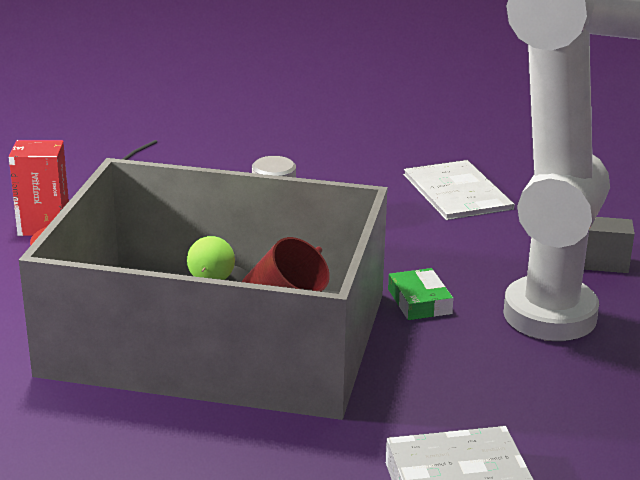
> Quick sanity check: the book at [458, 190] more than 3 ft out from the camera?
yes
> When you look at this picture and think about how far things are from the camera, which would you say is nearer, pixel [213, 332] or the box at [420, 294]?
pixel [213, 332]
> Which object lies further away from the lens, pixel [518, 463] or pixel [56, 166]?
pixel [56, 166]
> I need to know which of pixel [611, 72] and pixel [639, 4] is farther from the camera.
pixel [611, 72]
